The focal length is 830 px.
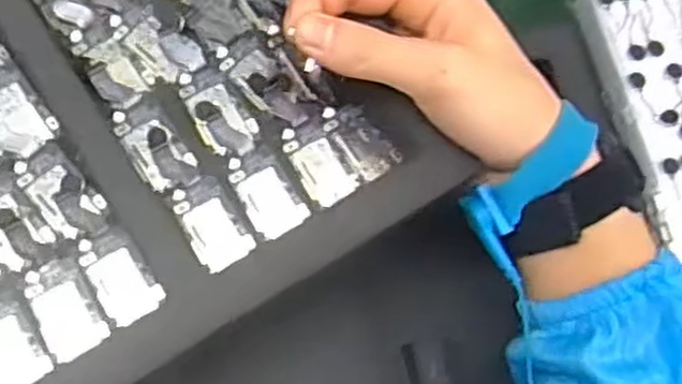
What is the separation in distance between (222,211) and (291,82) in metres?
0.06

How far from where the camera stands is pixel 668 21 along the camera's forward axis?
18.32 inches

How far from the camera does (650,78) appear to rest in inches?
17.94

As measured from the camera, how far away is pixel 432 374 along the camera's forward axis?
39.4 centimetres

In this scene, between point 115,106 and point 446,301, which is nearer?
point 115,106

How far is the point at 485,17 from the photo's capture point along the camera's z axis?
1.117 ft

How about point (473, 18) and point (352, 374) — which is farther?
point (352, 374)

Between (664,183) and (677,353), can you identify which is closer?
(677,353)

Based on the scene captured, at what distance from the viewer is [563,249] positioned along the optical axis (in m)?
0.35

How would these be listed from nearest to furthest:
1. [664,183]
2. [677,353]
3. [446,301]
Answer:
[677,353]
[446,301]
[664,183]

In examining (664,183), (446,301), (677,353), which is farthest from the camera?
(664,183)

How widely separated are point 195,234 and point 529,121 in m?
0.14

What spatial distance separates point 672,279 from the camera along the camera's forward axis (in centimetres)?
34.4

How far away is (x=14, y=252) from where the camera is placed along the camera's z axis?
0.33 m

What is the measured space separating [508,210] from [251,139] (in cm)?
11.2

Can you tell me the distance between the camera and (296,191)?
0.35 meters

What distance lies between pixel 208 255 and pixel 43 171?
0.07m

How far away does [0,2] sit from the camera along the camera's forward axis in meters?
0.35

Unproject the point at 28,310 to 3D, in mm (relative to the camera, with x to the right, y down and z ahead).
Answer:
(-121, 46, 320)

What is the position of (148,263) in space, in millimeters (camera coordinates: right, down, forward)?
(-77, 29, 333)

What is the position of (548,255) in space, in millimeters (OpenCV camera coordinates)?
(89, 28, 358)
